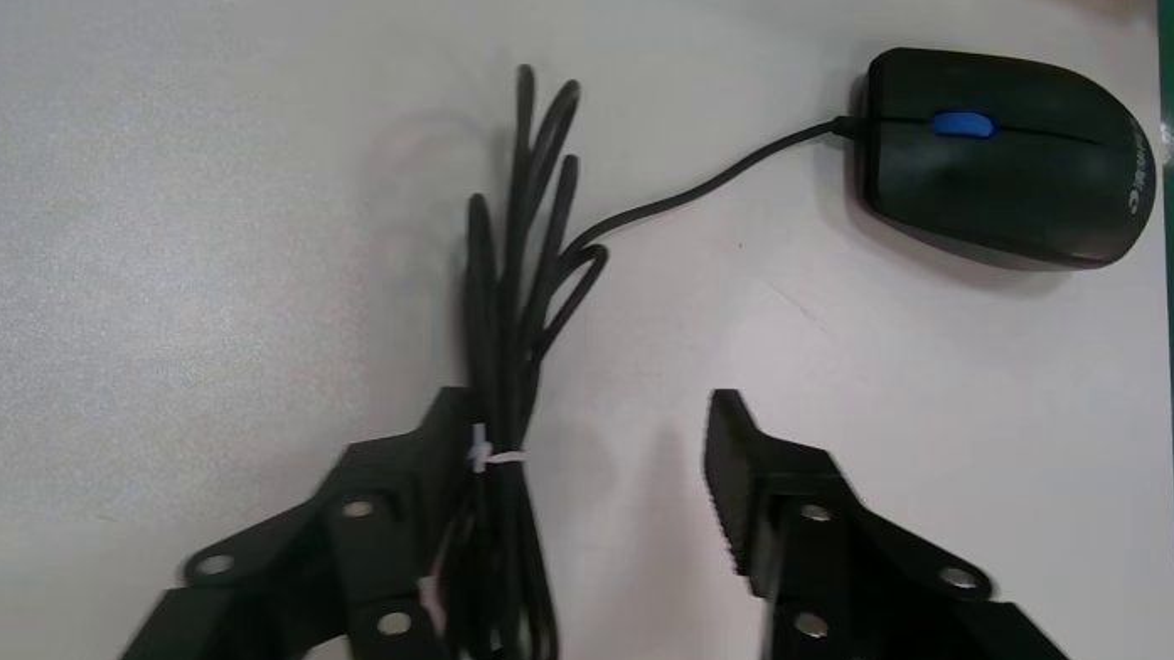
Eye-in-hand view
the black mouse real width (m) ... 0.055
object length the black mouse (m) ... 0.090
